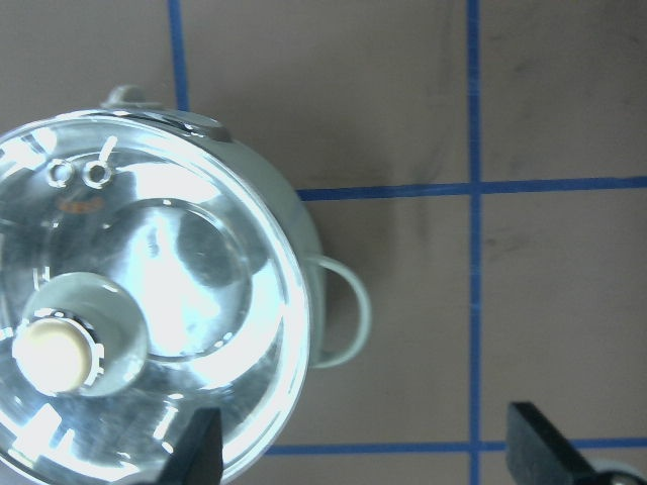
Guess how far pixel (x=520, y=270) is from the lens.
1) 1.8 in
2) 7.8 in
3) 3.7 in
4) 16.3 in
4)
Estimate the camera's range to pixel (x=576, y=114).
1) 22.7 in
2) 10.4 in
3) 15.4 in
3)
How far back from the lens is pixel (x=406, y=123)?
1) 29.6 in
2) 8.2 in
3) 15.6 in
3)
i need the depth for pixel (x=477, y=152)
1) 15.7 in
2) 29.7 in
1)
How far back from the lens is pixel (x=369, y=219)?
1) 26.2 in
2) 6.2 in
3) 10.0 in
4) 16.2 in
4)
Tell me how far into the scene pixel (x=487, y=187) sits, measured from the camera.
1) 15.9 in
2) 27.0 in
1)
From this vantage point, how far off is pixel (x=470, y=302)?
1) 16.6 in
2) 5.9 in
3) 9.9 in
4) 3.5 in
1)
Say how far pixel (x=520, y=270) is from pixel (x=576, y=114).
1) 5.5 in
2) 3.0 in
1)
